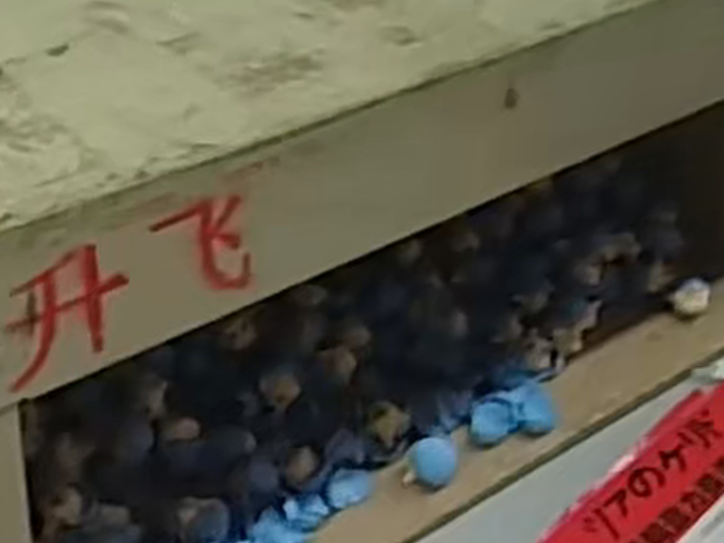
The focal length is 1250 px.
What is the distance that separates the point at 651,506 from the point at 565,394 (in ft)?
0.274

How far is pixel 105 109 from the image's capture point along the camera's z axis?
0.429 metres

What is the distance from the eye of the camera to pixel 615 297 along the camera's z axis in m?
0.781

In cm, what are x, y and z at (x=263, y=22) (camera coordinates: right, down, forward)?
(-3.9, -9.8, 49.3)

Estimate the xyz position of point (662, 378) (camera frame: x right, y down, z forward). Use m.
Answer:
(0.177, 0.063, 0.747)

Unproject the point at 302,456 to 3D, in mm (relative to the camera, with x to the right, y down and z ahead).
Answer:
(-31, 97, 649)

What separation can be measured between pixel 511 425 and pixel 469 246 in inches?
6.19

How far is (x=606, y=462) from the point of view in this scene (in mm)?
685

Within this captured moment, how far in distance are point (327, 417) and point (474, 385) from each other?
8.6 centimetres

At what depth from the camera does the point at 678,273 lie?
799 millimetres

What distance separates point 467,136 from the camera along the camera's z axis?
501 mm

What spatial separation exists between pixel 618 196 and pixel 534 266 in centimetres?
11.0

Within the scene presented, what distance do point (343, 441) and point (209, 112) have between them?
26.8 centimetres

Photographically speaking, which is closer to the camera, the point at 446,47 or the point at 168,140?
the point at 168,140

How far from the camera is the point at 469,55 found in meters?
0.480

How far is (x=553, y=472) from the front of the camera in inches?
26.66

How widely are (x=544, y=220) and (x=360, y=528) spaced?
0.276 m

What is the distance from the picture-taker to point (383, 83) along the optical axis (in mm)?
462

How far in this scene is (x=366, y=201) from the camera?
48.0 centimetres
